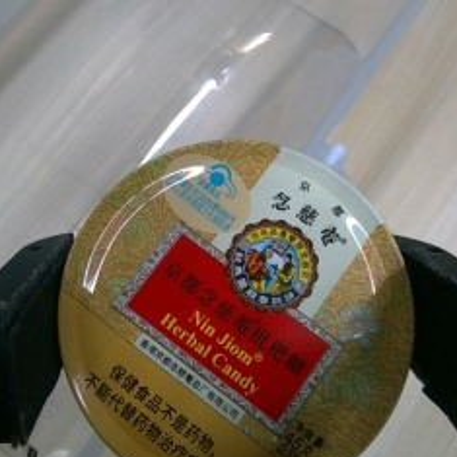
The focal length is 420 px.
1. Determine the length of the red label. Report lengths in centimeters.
3.4 cm
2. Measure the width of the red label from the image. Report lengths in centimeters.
1.4 cm
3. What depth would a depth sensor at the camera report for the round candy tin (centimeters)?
7.9 cm
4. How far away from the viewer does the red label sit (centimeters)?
7.9 cm
